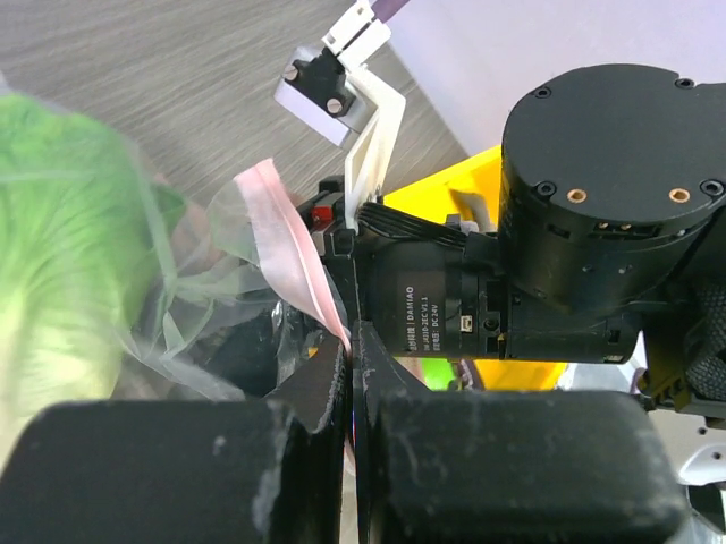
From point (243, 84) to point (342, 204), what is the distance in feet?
0.935

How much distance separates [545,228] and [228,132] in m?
0.317

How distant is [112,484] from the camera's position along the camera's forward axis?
0.030 meters

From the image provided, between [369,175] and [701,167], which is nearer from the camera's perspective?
[701,167]

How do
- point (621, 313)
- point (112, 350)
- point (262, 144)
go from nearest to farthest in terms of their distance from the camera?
point (621, 313) → point (112, 350) → point (262, 144)

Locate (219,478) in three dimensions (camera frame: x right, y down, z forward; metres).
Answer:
(-0.010, 0.014, 0.030)

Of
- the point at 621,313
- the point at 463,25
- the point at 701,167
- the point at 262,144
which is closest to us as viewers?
the point at 701,167

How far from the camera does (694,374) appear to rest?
0.141m

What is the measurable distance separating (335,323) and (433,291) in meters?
0.055

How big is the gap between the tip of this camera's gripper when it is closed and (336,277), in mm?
26

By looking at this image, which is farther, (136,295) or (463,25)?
(463,25)

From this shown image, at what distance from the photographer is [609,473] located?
0.031 m

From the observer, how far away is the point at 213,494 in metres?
0.030

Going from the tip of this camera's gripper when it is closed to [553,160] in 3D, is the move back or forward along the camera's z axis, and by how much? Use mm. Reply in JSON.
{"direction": "back", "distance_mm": 29}

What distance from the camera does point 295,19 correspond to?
1.527 feet

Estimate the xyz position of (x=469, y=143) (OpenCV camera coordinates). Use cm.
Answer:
(14.3, -17.9, 60.6)

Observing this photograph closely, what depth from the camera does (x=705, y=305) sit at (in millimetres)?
140

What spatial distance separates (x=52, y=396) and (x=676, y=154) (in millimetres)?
273

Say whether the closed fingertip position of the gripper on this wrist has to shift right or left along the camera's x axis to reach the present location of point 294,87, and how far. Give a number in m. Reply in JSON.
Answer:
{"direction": "left", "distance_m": 0.022}

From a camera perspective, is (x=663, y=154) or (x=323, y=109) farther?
(x=323, y=109)

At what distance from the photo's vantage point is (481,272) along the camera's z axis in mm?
173

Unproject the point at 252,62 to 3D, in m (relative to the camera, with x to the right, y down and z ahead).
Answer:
(-0.104, -0.197, 0.412)

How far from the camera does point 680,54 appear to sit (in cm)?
46.2

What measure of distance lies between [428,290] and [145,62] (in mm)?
310

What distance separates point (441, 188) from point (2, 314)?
0.430m

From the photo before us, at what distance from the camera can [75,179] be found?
0.791ft

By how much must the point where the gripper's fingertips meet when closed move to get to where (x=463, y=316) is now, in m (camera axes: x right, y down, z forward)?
(0.042, -0.002, 0.026)
